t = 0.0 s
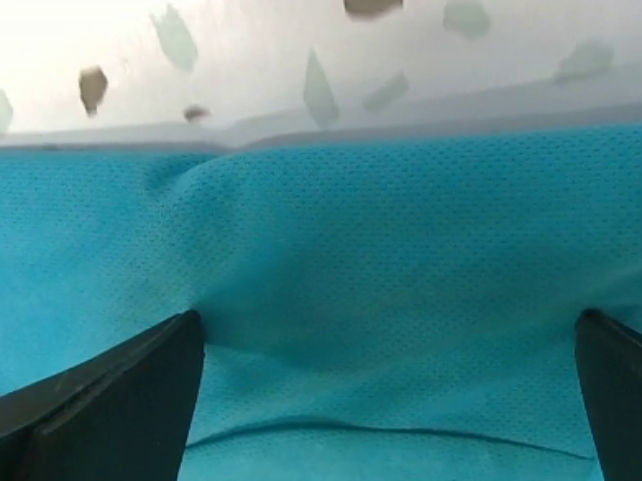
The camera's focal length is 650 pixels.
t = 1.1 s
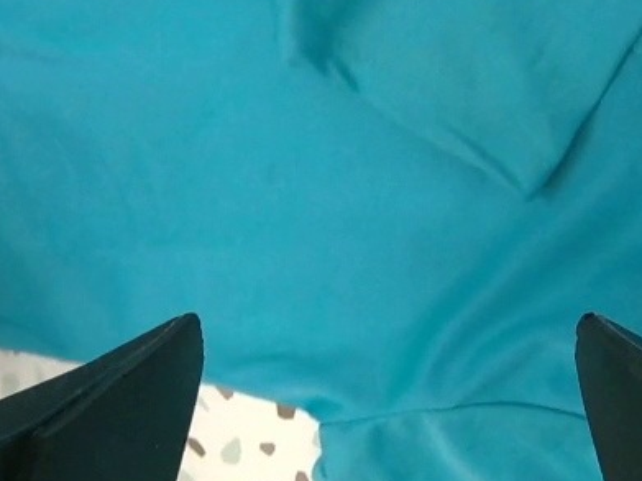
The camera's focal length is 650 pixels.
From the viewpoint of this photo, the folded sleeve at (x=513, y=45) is 0.227 m away.
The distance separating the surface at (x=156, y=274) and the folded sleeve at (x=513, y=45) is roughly 0.218 m.
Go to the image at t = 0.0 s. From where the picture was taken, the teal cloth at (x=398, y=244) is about 0.134 m away.
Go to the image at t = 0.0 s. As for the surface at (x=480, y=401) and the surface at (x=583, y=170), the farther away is the surface at (x=480, y=401).
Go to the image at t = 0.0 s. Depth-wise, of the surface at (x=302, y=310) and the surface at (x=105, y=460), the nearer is the surface at (x=105, y=460).
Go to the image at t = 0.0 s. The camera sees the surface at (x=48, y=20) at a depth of 0.142 m.
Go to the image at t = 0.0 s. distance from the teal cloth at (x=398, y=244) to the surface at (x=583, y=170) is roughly 0.040 m
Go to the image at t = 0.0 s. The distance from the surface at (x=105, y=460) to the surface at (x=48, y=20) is 0.092 m.
